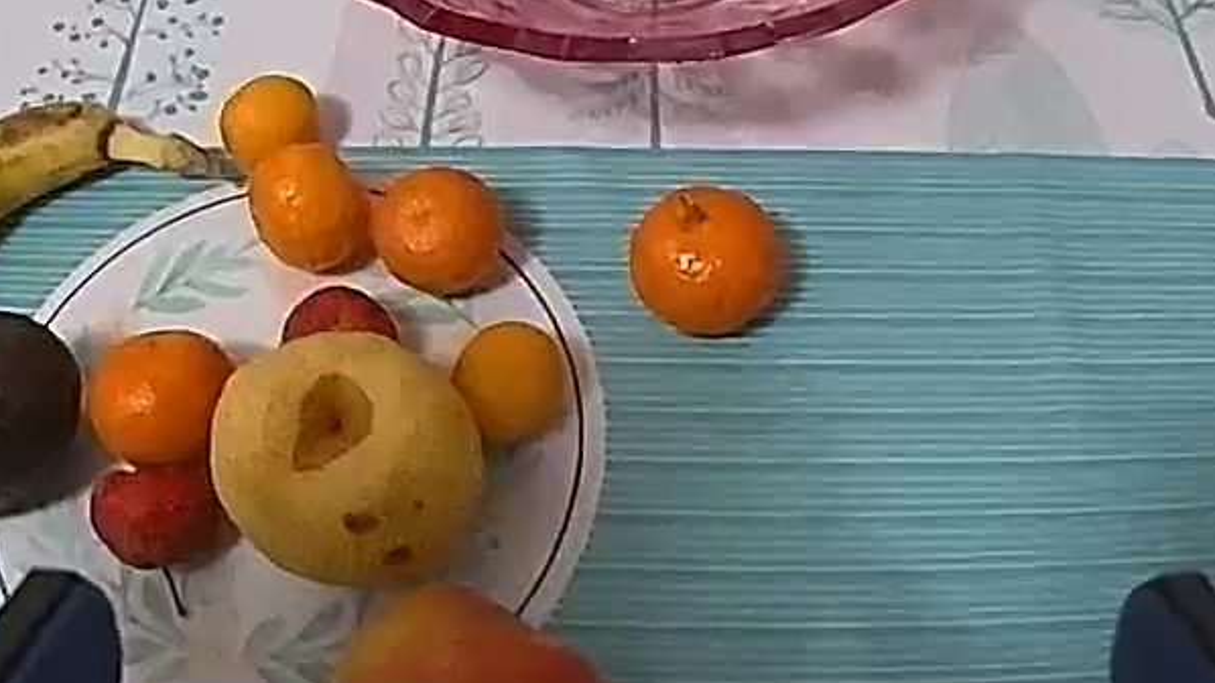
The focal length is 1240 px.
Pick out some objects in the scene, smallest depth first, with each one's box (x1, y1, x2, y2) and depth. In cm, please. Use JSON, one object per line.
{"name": "yellow pear", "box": [209, 333, 484, 587], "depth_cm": 30.2}
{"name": "orange tangerine", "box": [83, 329, 232, 465], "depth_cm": 33.5}
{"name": "orange tangerine", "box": [451, 319, 571, 449], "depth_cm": 34.8}
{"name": "orange tangerine", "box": [628, 185, 784, 337], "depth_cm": 35.8}
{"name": "orange tangerine", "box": [372, 167, 504, 297], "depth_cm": 37.3}
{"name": "orange tangerine", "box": [246, 142, 370, 274], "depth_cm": 37.8}
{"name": "orange tangerine", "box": [219, 73, 321, 173], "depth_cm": 41.0}

